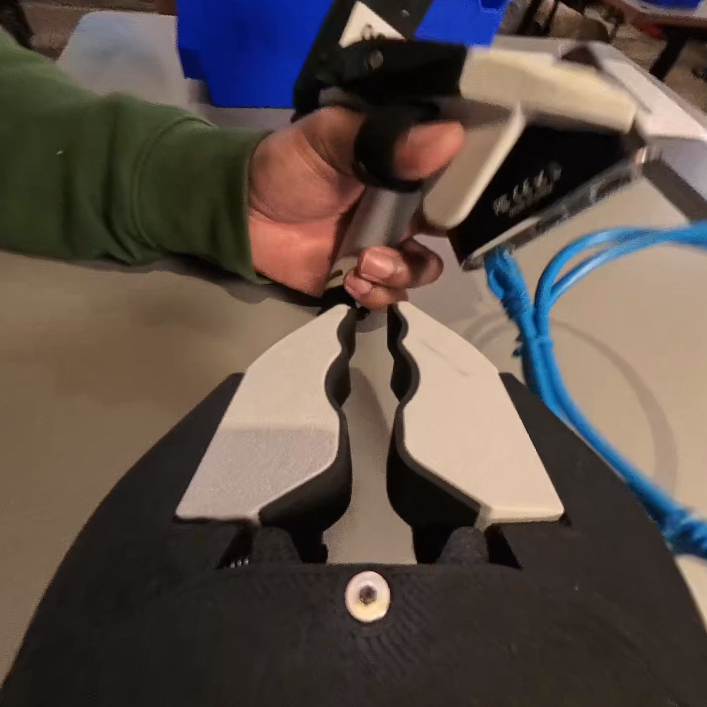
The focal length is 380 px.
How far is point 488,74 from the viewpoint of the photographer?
0.389 ft

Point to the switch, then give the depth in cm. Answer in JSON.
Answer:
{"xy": [535, 186], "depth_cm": 13.1}

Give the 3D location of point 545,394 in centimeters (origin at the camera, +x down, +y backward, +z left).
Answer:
(1.4, -13.7, -7.2)

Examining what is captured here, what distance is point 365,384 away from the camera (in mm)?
216

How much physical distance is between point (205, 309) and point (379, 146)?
5.83 inches

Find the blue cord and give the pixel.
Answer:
(535,322)

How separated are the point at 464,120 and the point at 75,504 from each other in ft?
0.741

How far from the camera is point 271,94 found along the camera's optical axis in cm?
36.0

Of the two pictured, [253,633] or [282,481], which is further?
[282,481]

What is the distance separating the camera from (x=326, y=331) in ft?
0.366

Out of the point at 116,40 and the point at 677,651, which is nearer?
the point at 677,651

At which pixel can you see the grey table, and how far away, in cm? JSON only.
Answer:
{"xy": [71, 396], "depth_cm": 20.3}

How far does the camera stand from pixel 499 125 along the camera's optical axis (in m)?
0.123

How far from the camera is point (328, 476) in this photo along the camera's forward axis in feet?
0.237

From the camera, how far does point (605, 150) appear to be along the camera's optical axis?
11.5cm

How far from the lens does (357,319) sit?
0.711ft

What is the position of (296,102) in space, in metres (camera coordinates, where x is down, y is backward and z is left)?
(-0.146, -0.213, 0.032)

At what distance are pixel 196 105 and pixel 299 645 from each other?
0.447m

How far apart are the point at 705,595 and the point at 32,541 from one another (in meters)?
0.292

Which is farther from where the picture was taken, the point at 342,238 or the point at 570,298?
the point at 570,298
